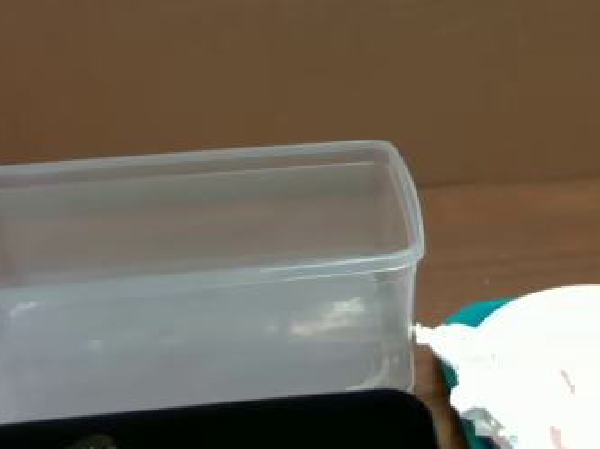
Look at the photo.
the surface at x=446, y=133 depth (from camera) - 58.6 cm.
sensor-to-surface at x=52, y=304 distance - 29.6 cm.
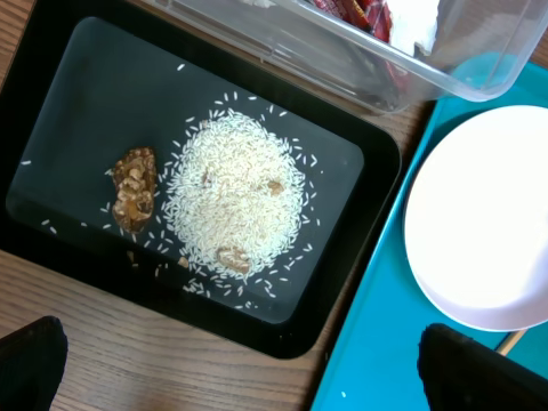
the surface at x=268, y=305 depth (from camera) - 31.3 cm.
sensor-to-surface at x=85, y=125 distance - 26.9 cm.
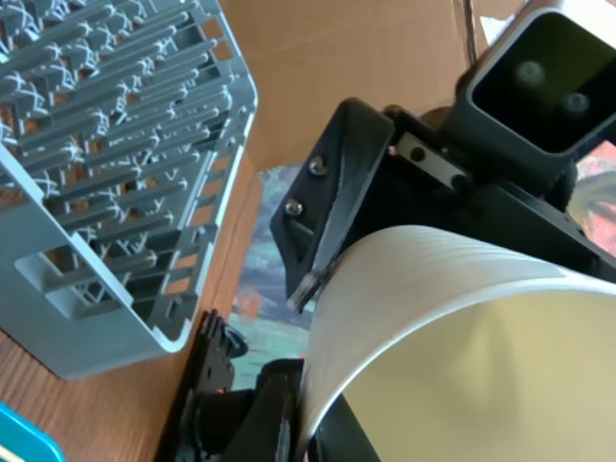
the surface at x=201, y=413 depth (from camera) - 48.3 cm.
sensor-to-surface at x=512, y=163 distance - 18.3 cm.
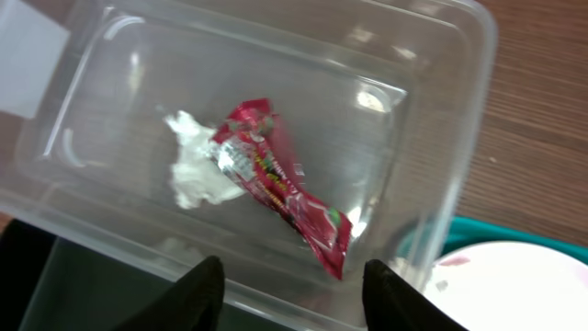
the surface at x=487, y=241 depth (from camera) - 22.6 cm.
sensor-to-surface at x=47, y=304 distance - 25.7 cm.
